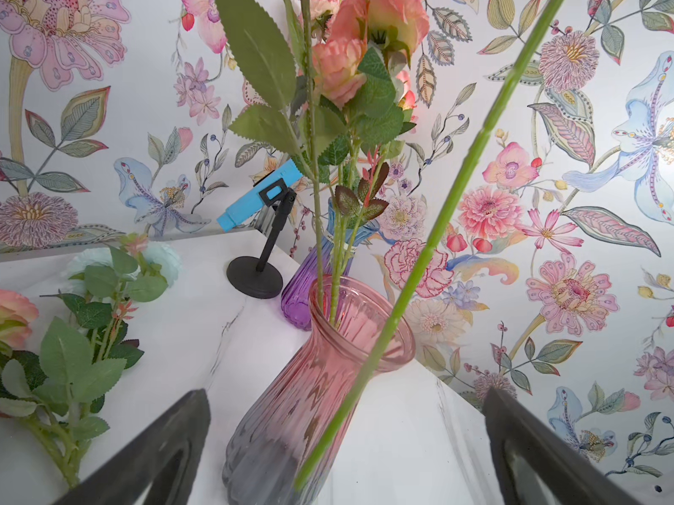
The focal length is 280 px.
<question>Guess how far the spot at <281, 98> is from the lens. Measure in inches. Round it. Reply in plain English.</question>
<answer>The photo places the spot at <281, 98> at a depth of 7 inches.</answer>
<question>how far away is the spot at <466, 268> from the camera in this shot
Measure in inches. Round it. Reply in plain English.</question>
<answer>From where the picture was taken, the spot at <466, 268> is about 25 inches away.</answer>
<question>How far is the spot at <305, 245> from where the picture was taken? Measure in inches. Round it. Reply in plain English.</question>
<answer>The distance between the lens and the spot at <305, 245> is 32 inches.</answer>
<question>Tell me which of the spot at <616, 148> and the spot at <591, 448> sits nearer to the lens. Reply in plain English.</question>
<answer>Between the spot at <616, 148> and the spot at <591, 448>, the lens is nearest to the spot at <616, 148>.</answer>
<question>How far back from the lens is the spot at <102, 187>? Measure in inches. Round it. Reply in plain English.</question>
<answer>The depth of the spot at <102, 187> is 18 inches.</answer>
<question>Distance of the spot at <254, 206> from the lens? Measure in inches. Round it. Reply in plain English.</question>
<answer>Measured from the camera, the spot at <254, 206> is 18 inches away.</answer>
